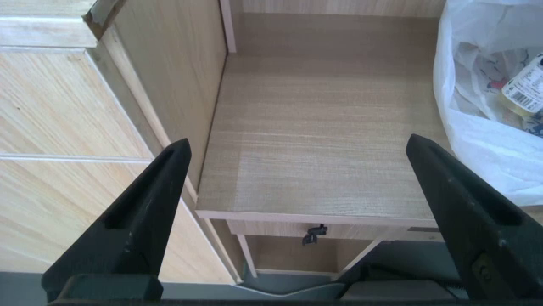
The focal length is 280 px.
Estimate the distance from the camera to pixel (x=474, y=214). Report lengths in m. Leave out the unit.
0.09

Taking depth into account, what's the distance between pixel (x=260, y=107) and the bag at pixel (x=487, y=101)? Report lengths in m. Leave out the unit.
0.38

what's the real distance pixel (x=109, y=60) to pixel (x=83, y=252)
Report lengths in m. Leave out the unit.
0.16

For this image, determine the depth of pixel (x=260, y=107). Report lengths in m. Leave out the unit.
0.47

how far away is the bag at pixel (x=487, y=101) from the camera in this shot
Report lengths in m. Leave out the unit.
0.47

